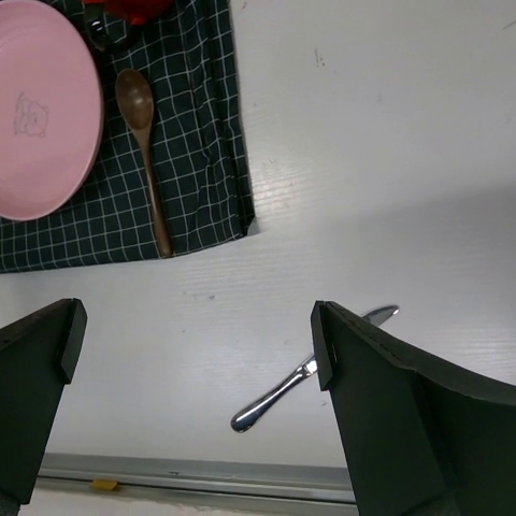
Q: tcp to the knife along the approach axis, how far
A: 54 millimeters
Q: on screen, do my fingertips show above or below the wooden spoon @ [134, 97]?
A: below
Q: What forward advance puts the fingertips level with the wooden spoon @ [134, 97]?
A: 248 millimeters
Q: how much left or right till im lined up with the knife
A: 35 millimeters right
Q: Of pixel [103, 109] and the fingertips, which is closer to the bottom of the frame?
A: the fingertips
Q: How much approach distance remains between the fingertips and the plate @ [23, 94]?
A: 302 millimeters
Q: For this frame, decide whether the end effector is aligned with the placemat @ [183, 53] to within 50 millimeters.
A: yes
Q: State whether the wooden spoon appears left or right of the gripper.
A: left
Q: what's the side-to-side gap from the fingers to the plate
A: 182 millimeters left
